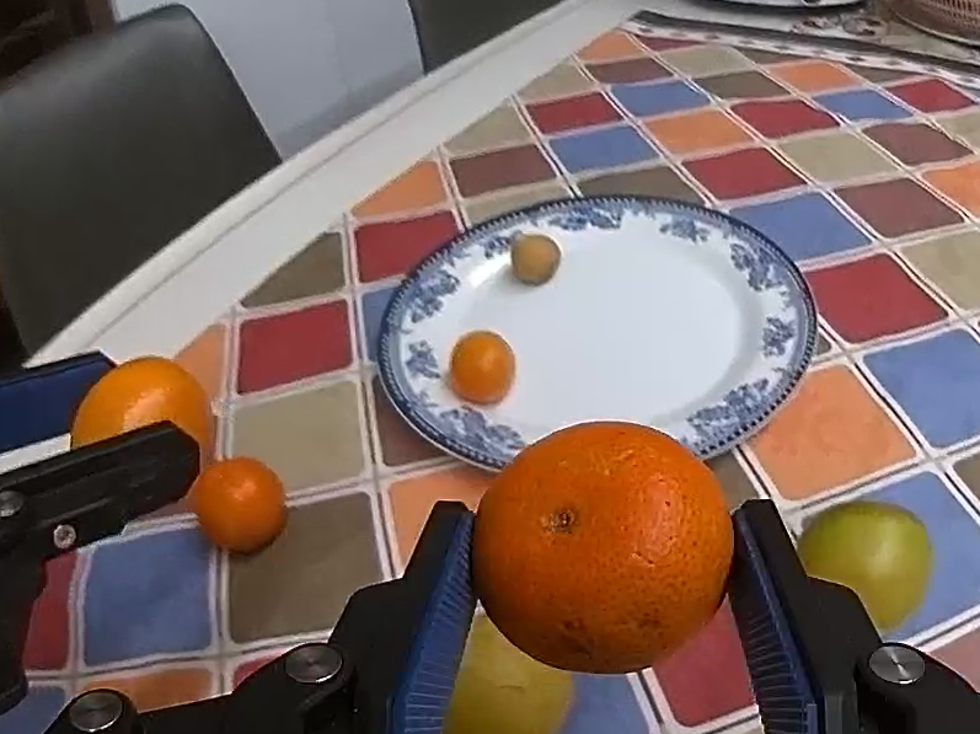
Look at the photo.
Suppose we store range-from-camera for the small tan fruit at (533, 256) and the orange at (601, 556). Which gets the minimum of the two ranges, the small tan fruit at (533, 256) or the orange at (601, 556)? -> the orange
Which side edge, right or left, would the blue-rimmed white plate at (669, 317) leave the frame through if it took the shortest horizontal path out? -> right
